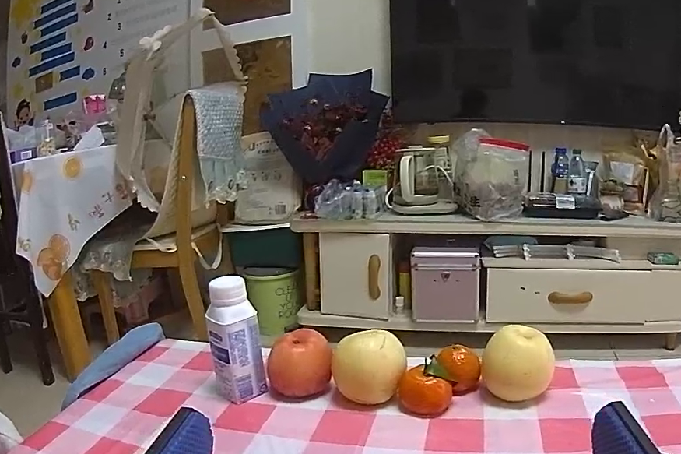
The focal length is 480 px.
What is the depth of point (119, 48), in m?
1.81
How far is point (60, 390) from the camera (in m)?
1.31
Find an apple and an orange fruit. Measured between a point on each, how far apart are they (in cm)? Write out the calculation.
Apple: pixel (370, 361), depth ≈ 47.9 cm
Orange fruit: pixel (422, 393), depth ≈ 47.0 cm
Offset in the image plane ≈ 6.1 cm
Depth offset = 47.9 − 47.0 = 0.9 cm
Total distance = √(offset in the image plane² + depth offset²) = √(6.1² + 0.9²) = 6.2 cm
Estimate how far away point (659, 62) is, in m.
1.46
